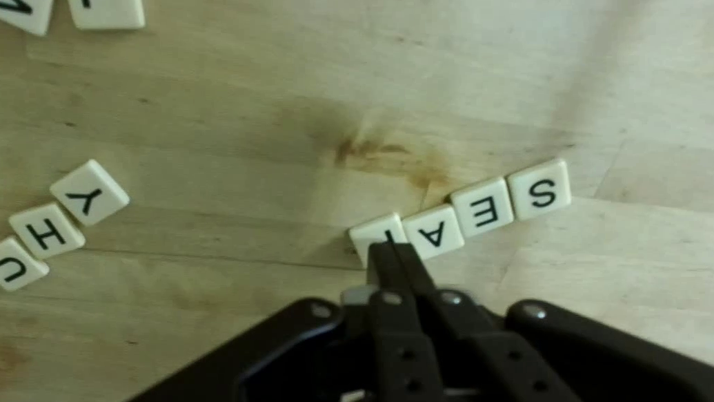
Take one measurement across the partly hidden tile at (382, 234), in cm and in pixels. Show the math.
True size ≈ 1.9 cm
Edge pixels: (355, 248), (402, 224)
Size in the image = √((402 - 355)² + (248 - 224)²) = 53 px
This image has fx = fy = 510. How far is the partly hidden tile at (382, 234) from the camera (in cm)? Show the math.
Depth = focal length · true size / size in the image = 510 · 1.9 / 53 = 18.3 cm
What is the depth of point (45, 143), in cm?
16.2
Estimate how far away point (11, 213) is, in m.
0.175
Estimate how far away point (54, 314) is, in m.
0.202
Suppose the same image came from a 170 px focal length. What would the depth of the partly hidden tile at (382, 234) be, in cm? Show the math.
Depth = focal length · true size / size in the image = 170 · 1.9 / 53 = 6.1 cm
